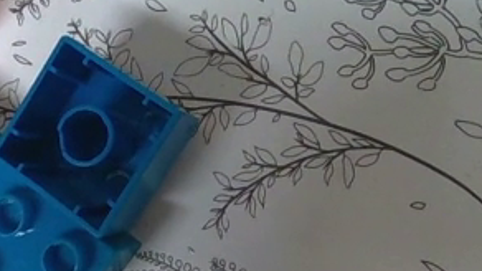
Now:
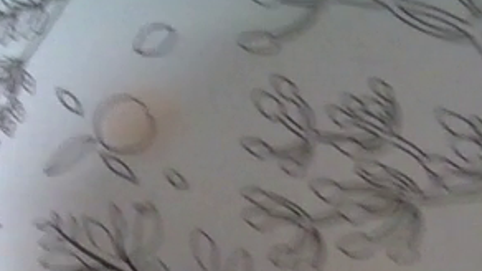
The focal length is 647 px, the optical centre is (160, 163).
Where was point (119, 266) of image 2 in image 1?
[237, 54]
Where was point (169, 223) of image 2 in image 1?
[277, 33]
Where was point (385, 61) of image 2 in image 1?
out of view
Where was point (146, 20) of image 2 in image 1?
out of view
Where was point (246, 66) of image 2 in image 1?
out of view
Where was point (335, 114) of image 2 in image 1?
out of view
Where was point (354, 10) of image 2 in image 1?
out of view
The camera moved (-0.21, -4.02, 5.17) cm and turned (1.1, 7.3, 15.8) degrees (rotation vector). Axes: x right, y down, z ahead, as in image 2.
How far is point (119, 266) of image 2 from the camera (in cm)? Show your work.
In image 1: (237, 54)
Lens distortion: small
With the camera's turn undone = (237, 54) rotated by (-1.1, -7.3, -15.8) degrees = (125, 62)
Disparity in y = 62 - 266 = -204 px
Pixels from centre = 62 - 163 = -101 px
Depth = (focal length * move down - pixels from centre * move ahead) / disparity = (647 * (-4.02) - (-101) * 5.17) / (-204) = (-2600.94 - (-522.17)) / (-204) = -2078.77 / (-204) = 10.2 cm
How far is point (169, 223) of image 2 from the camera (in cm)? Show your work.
In image 1: (277, 33)
Lens distortion: small
With the camera's turn undone = (277, 33) rotated by (-1.1, -7.3, -15.8) degrees = (157, 32)
Disparity in y = 32 - 223 = -191 px
Pixels from centre = 32 - 163 = -131 px
Depth = (focal length * move down - pixels from centre * move ahead) / disparity = (647 * (-4.02) - (-131) * 5.17) / (-191) = (-2600.94 - (-677.27)) / (-191) = -1923.67 / (-191) = 10.1 cm
